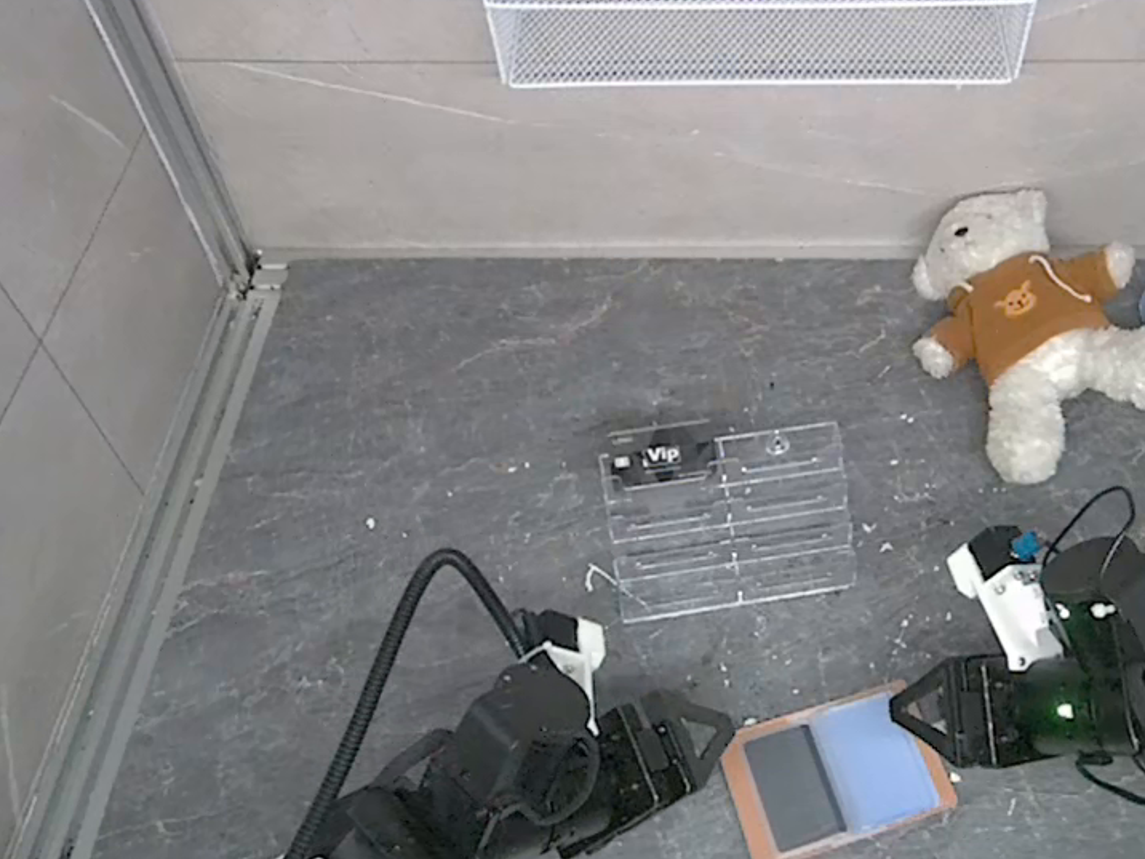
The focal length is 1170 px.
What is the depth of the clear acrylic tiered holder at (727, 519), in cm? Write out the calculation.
Opposite edges: (607, 529), (847, 509)
Real size: about 20.5 cm
Size in pixels = sqrt((847 - 607)^2 + (529 - 509)^2) = 241 px
Distance from the camera = focal length * real size / size in pixels = 1170 * 20.5 / 241 = 99.5 cm
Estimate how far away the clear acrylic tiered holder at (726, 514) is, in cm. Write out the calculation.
Opposite edges: (719, 425), (734, 603)
Real size: about 15.1 cm
Size in pixels = sqrt((734 - 719)^2 + (603 - 425)^2) = 179 px
Distance from the camera = focal length * real size / size in pixels = 1170 * 15.1 / 179 = 98.7 cm
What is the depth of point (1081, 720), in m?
0.684
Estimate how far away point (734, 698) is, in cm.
92.5
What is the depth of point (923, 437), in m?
1.090
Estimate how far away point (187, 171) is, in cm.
113.6
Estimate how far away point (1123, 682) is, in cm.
63.0
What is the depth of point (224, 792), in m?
0.879
